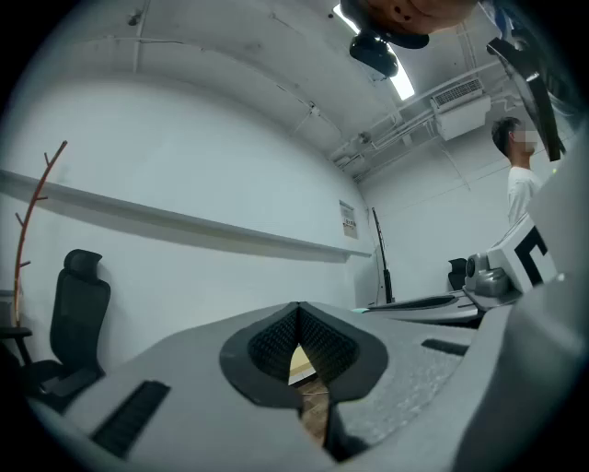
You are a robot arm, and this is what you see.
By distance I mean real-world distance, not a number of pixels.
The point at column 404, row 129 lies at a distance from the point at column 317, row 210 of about 2.15 m.
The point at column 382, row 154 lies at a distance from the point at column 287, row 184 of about 2.23 m.
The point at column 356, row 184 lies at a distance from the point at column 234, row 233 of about 2.71 m.
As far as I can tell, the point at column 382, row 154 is 2.24 m from the camera.
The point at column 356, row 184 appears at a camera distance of 2.77 m.
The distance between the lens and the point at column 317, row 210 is 1.60 m.
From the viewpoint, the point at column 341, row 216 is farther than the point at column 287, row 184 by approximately 0.53 m.
